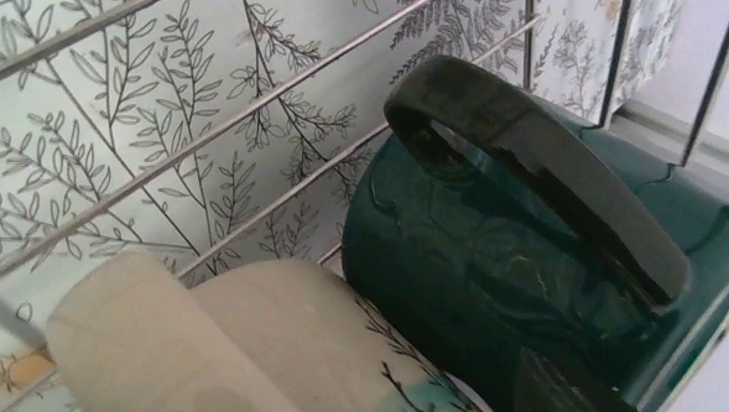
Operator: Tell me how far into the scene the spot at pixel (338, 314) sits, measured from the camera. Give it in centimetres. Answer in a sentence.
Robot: The photo places the spot at pixel (338, 314) at a depth of 13.6 cm.
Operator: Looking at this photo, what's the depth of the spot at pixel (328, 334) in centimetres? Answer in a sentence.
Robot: Looking through the camera, the spot at pixel (328, 334) is about 12.8 cm away.
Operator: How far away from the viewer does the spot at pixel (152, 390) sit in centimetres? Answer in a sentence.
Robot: Looking through the camera, the spot at pixel (152, 390) is about 7.0 cm away.
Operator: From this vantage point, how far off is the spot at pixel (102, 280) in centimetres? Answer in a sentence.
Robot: The z-distance from the camera to the spot at pixel (102, 280) is 8.1 cm.
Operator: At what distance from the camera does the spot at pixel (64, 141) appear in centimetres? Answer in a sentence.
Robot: The photo places the spot at pixel (64, 141) at a depth of 12.0 cm.
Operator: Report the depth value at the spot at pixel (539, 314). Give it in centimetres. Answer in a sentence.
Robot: The distance between the lens and the spot at pixel (539, 314) is 11.7 cm.
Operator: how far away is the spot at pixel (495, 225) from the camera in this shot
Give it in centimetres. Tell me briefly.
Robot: The depth of the spot at pixel (495, 225) is 12.6 cm.
